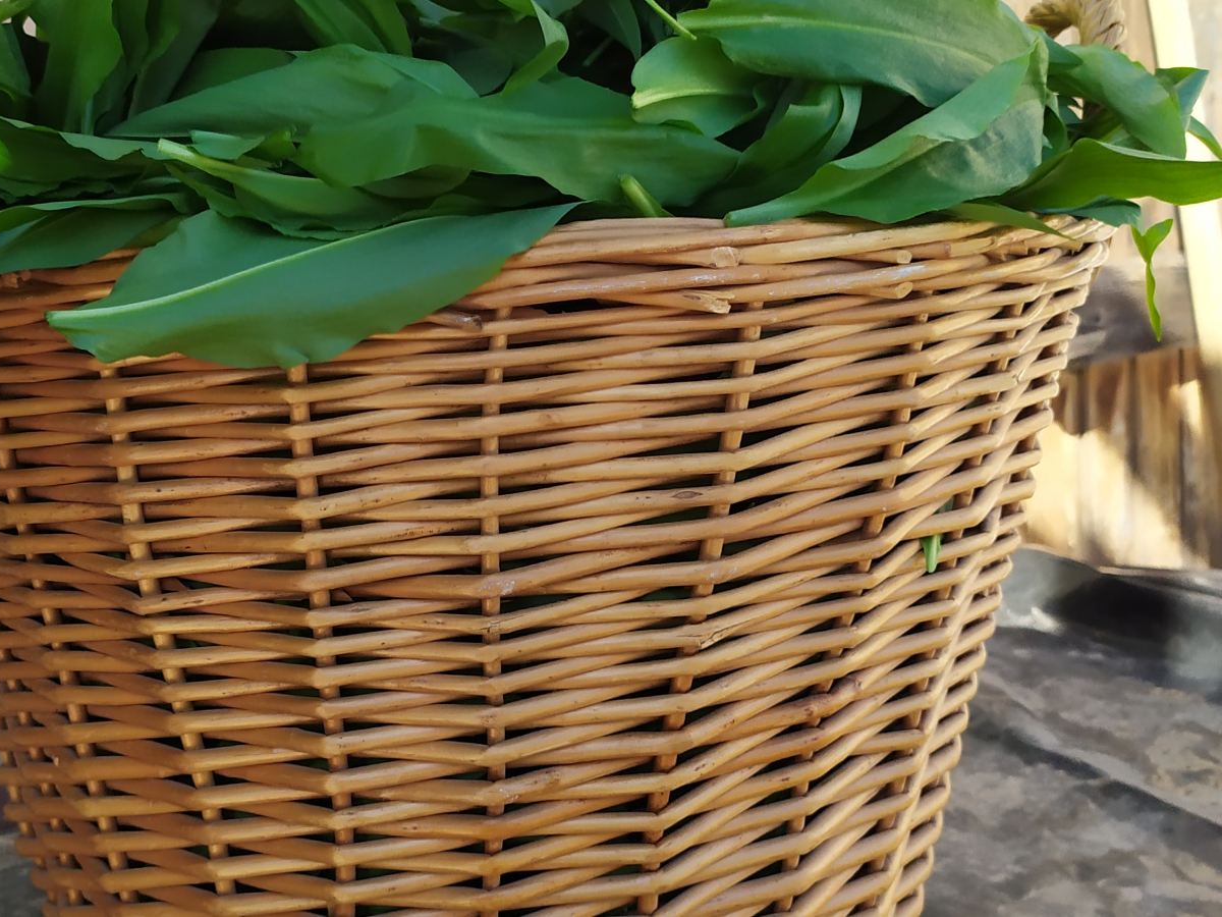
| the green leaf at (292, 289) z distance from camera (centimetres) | 39.3 |
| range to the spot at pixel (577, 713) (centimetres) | 44.0 |
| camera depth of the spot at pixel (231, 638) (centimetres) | 43.8 |
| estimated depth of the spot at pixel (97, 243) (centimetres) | 41.4 |
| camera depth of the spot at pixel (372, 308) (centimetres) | 39.2 |
